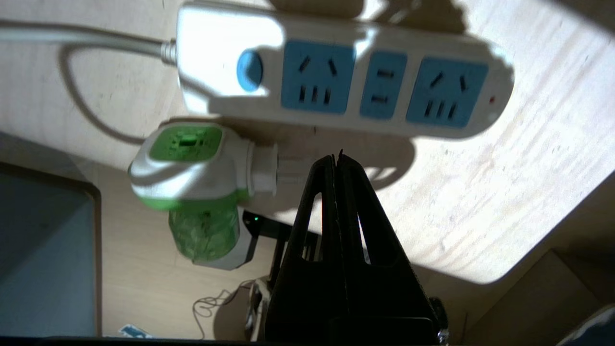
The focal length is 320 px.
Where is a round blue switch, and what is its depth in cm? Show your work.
Pixel: (248, 64)
Endpoints: (249, 49), (249, 91)
Apparent size = 91 - 49 = 42 px
True size ≈ 2.0 cm
Distance from the camera = focal length × true size / apparent size = 320 × 2.0 / 42 = 15.2 cm
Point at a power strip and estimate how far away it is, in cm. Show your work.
Pixel: (276, 67)
Endpoints: (177, 55), (510, 95)
Apparent size = √((510 - 177)² + (95 - 55)²) = 335 px
True size ≈ 17.5 cm
Distance from the camera = focal length × true size / apparent size = 320 × 17.5 / 335 = 16.7 cm
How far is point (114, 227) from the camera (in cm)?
125.8
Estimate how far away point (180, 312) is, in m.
1.515
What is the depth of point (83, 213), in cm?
112.3
